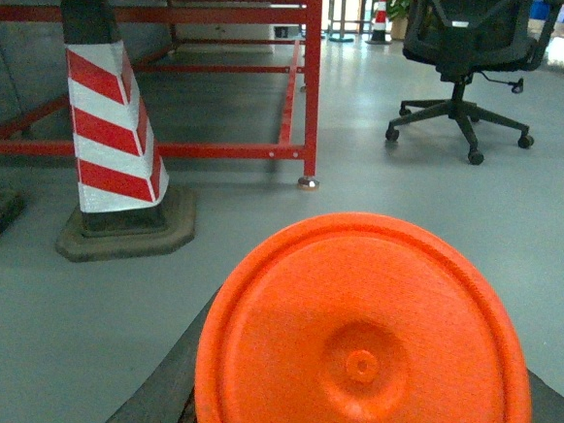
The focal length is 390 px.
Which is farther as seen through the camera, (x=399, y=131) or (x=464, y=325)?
(x=399, y=131)

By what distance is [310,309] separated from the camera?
6.3 cm

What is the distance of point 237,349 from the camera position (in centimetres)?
6.3

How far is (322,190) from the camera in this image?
1.360m

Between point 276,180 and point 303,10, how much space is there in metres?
0.570

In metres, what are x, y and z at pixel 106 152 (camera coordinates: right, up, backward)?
(-0.443, 0.148, -0.993)

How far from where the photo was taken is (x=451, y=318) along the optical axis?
0.202ft

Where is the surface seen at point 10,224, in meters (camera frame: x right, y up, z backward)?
(-0.811, -0.039, -1.180)

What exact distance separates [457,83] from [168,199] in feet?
4.441

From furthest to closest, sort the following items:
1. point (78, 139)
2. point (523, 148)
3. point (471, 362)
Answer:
point (523, 148) → point (78, 139) → point (471, 362)

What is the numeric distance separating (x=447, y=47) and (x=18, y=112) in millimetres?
1857

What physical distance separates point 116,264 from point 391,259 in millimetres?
1059

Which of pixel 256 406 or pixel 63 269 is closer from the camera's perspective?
pixel 256 406

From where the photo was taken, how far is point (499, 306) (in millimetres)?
63

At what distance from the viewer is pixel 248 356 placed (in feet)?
0.205

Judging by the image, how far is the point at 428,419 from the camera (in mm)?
60

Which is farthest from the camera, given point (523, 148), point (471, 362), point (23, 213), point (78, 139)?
point (523, 148)

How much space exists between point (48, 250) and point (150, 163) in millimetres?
366

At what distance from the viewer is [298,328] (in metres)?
0.062

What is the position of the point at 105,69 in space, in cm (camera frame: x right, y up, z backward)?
(-41.4, 33.4, -92.1)

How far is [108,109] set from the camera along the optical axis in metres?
0.956

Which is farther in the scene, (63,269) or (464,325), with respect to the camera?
(63,269)
